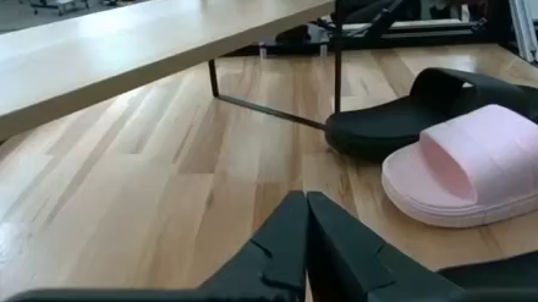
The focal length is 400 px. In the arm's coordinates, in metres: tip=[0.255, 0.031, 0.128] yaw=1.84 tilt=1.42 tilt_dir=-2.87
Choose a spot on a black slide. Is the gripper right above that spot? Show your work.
Black slide: at (374, 131)
Where the gripper would land: below the image
Error right in the image ≈ 0.080 m
Error up in the image ≈ 0.261 m
Image right, in the arm's axes = (cos(yaw), sin(yaw)) = (cos(1.84), sin(1.84)) = (-0.266, 0.964)
Image up, in the arm's axes = (-sin(yaw), cos(yaw)) = (-0.964, -0.266)
Move = error right × image right + error up × image up = 0.080 × (-0.266, 0.964) + 0.261 × (-0.964, -0.266) = (-0.273, 0.008) m
Goal = tip + move = (0.255, 0.031) + (-0.273, 0.008) = (-0.018, 0.039) m
Distance to move = √((-0.273)² + 0.008²) = 0.273 m
Lined up (within 0.02 m)? 0.273 ≥ 0.02, so no
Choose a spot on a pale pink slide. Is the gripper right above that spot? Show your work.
Pale pink slide: at (490, 168)
Where the gripper would land: below the image
Error right in the image ≈ 0.146 m
Error up in the image ≈ 0.165 m
Image right, in the arm's axes = (cos(yaw), sin(yaw)) = (cos(1.84), sin(1.84)) = (-0.266, 0.964)
Image up, in the arm's axes = (-sin(yaw), cos(yaw)) = (-0.964, -0.266)
Move = error right × image right + error up × image up = 0.146 × (-0.266, 0.964) + 0.165 × (-0.964, -0.266) = (-0.198, 0.097) m
Goal = tip + move = (0.255, 0.031) + (-0.198, 0.097) = (0.057, 0.128) m
Distance to move = √((-0.198)² + 0.097²) = 0.220 m
Lined up (within 0.02 m)? 0.220 ≥ 0.02, so no
